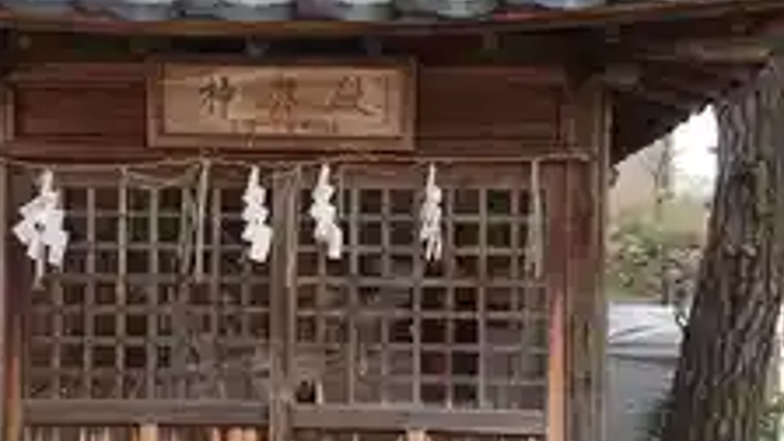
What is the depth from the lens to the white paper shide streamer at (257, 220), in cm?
543.0
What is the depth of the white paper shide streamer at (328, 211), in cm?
544.9
